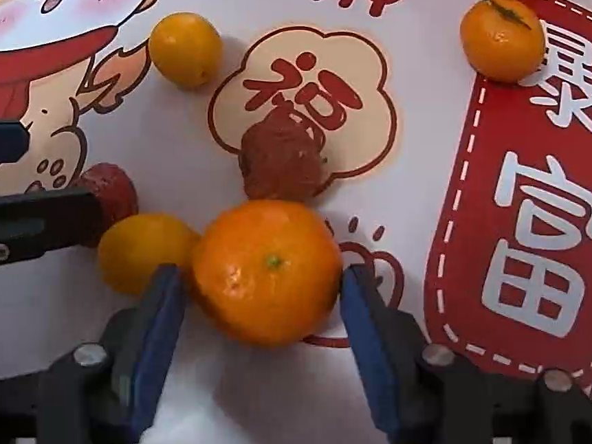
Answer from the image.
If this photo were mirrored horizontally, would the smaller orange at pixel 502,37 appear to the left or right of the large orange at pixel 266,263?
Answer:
left
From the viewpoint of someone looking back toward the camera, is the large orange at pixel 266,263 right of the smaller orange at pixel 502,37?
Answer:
yes
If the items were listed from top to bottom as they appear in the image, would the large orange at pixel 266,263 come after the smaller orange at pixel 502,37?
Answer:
yes
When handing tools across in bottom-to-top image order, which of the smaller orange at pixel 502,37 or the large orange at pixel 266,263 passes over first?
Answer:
the large orange
